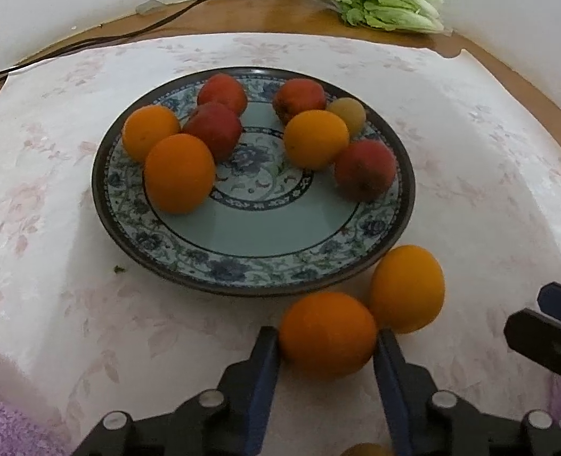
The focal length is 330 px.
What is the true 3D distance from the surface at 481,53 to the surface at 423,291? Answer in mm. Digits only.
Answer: 572
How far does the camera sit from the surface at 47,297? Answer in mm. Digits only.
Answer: 125
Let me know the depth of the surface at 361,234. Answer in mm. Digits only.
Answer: 154
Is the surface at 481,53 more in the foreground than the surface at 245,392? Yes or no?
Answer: No.
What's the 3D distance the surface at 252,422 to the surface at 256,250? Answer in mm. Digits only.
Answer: 85
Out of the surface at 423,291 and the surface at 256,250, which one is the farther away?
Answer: surface at 256,250
